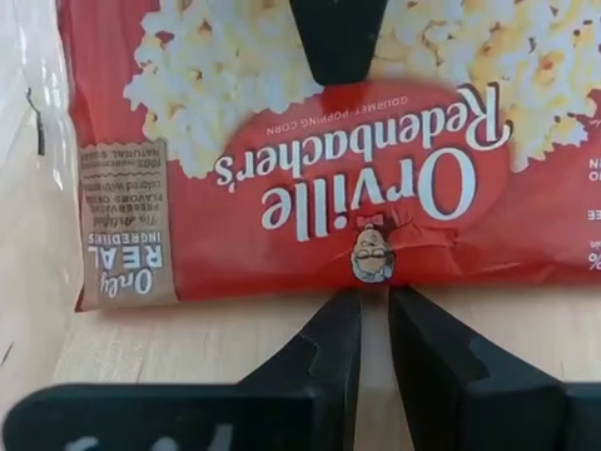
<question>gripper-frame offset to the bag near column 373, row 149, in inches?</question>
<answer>left 0.1 in; up 1.5 in; forward 0.0 in</answer>
